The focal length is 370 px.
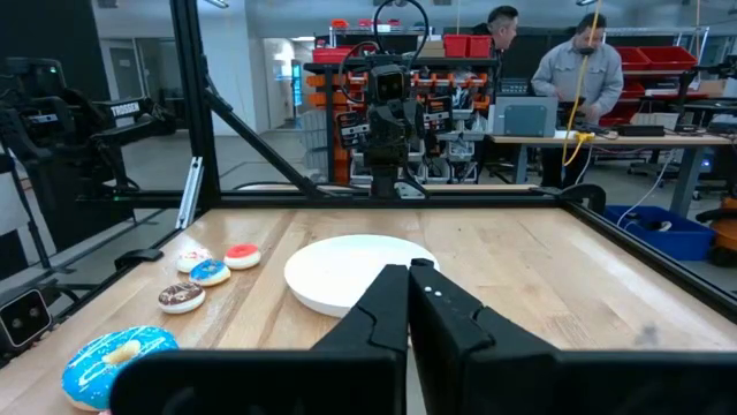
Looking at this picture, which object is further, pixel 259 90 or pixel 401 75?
pixel 259 90

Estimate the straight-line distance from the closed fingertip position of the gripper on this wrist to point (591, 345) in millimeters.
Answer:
338

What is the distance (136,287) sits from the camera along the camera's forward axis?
1.494ft

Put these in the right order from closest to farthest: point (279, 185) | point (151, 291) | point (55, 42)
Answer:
point (151, 291) → point (279, 185) → point (55, 42)

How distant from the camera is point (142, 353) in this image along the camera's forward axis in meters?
0.31

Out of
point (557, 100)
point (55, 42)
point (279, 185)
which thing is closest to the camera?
point (279, 185)

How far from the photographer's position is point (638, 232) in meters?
2.16

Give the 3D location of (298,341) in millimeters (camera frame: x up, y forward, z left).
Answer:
(-128, 359, 70)

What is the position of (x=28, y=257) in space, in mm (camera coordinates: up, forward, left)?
(-288, 2193, 2049)

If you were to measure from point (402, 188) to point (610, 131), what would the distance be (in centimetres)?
196.9

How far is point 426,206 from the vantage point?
74.5 centimetres

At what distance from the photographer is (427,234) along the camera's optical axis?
615 mm

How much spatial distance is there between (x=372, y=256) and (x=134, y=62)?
4795mm

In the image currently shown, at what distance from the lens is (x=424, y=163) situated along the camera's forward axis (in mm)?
2163

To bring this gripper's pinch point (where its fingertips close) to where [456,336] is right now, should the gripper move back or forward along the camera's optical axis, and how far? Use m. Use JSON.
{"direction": "back", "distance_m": 0.048}

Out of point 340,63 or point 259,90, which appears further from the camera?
point 259,90

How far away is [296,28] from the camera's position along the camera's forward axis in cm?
442.9

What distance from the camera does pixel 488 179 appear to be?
267.1cm

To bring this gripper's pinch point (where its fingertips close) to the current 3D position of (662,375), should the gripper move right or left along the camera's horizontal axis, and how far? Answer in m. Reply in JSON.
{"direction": "right", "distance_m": 0.016}

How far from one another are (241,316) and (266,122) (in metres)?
4.60

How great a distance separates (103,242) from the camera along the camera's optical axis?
2479mm

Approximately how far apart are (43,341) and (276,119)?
15.039 feet

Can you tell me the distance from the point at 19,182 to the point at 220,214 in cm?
213.8

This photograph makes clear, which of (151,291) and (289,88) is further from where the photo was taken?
(289,88)

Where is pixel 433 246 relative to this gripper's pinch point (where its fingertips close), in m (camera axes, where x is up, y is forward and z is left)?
(-0.038, 0.466, -0.086)

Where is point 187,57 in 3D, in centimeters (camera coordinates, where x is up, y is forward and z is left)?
(26.7, 64.7, 32.3)

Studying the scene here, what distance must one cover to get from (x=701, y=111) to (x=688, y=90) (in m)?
0.29
